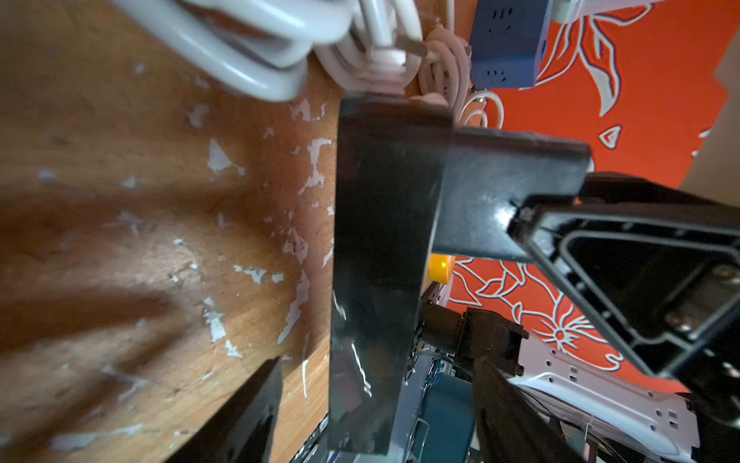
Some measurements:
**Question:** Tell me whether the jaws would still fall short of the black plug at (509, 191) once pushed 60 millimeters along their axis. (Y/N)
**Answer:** N.

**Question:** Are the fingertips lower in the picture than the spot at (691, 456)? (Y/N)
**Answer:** N.

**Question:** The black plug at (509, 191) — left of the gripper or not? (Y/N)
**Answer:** N.

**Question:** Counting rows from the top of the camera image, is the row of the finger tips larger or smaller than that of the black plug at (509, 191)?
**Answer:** Larger.

